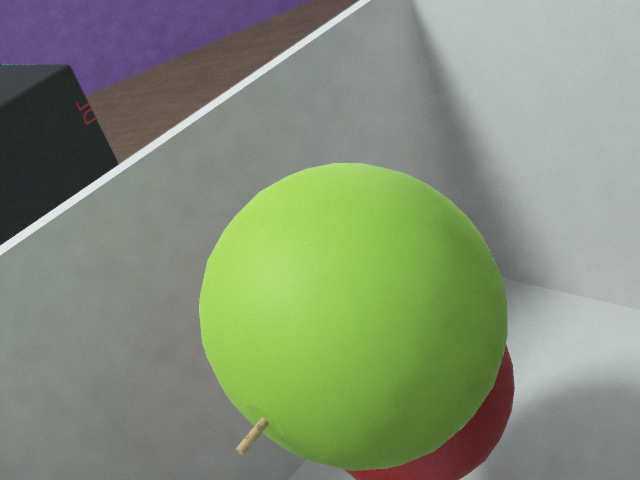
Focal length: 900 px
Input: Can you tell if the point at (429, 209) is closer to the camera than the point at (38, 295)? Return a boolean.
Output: True
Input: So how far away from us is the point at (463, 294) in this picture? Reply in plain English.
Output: Close to 21 centimeters.
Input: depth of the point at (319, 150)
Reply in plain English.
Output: 38 centimeters, roughly.
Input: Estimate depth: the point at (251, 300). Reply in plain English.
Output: I'd estimate 21 centimeters.
